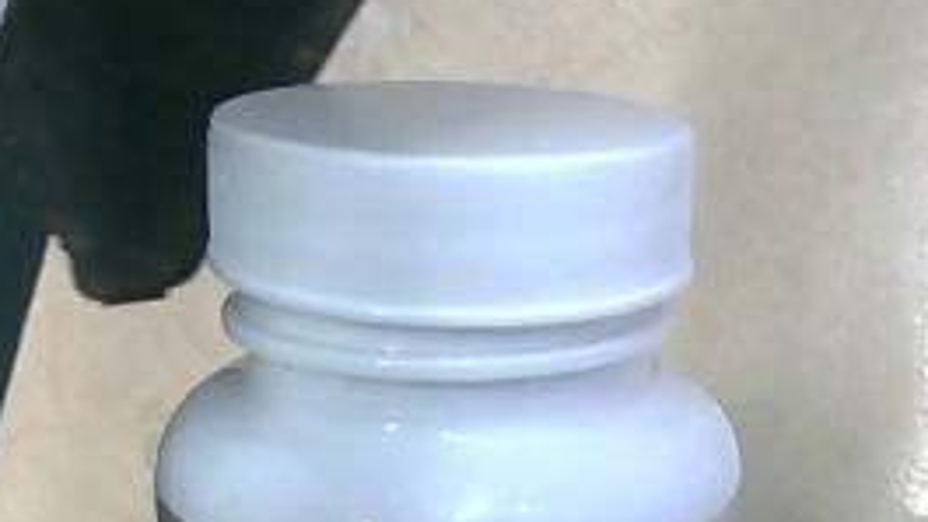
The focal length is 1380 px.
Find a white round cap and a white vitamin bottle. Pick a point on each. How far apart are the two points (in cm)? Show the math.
White round cap: at (372, 201), depth ≈ 9.5 cm
White vitamin bottle: at (449, 499), depth ≈ 9.9 cm
Offset across the image ≈ 2.1 cm
Depth offset = 9.9 - 9.5 = 0.4 cm
Total distance = √(offset across the image² + depth offset²) = √(2.1² + 0.4²) = 2.1 cm
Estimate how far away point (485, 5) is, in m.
0.325
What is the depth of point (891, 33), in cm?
30.7
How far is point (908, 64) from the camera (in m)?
0.304
